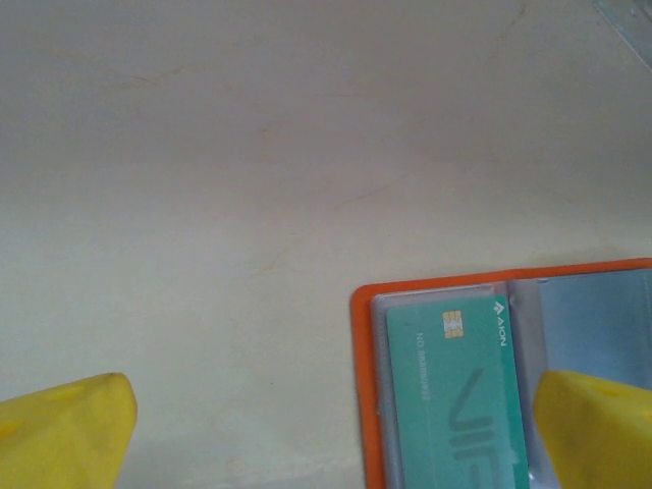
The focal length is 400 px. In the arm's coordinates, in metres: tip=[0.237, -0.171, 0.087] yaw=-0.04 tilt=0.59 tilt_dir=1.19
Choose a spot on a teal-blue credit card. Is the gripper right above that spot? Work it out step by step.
Teal-blue credit card: at (451, 354)
Spot straight below the gripper: (294, 347)
Gap right in the image ≈ 0.065 m
Gap up in the image ≈ -0.004 m
Image right, in the arm's axes = (cos(yaw), sin(yaw)) = (cos(-0.04), sin(-0.04)) = (0.999, -0.040)
Image up, in the arm's axes = (-sin(yaw), cos(yaw)) = (0.040, 0.999)
Move = gap right * image right + gap up * image up = 0.065 * (0.999, -0.040) + (-0.004) * (0.040, 0.999) = (0.065, -0.007) m
New position = tip + move = (0.237, -0.171) + (0.065, -0.007) = (0.302, -0.178) m
Length of the move = sqrt(0.065^2 + (-0.007)^2) = 0.065 m
Lined up (within 0.02 m)? 0.065 >= 0.02, so no
